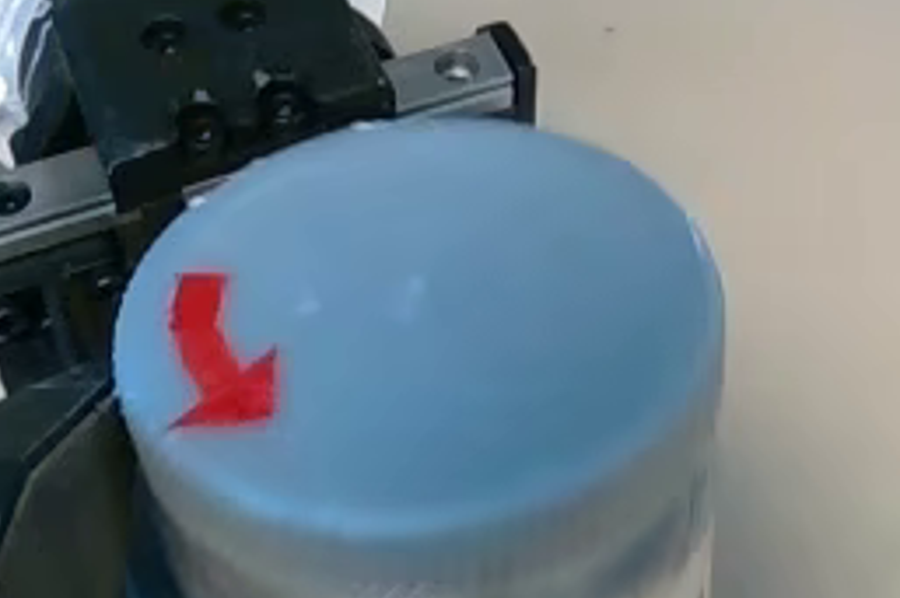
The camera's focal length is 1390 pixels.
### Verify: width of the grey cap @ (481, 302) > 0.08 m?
no

